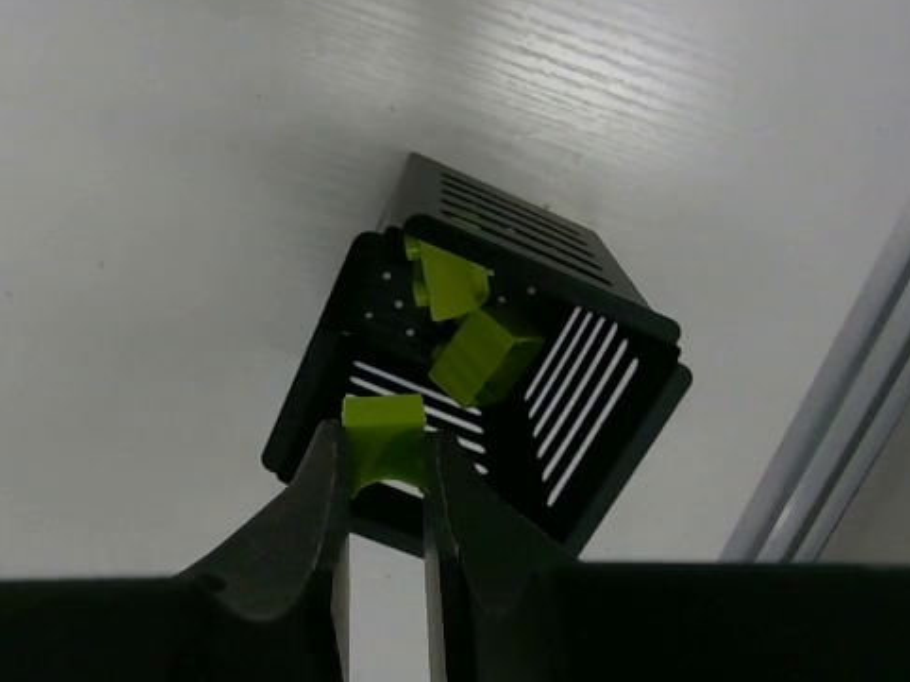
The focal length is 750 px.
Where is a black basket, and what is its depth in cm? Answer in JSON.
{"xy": [561, 444], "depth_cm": 22.2}
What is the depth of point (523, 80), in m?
0.253
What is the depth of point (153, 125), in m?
0.263
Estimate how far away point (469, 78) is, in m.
0.253
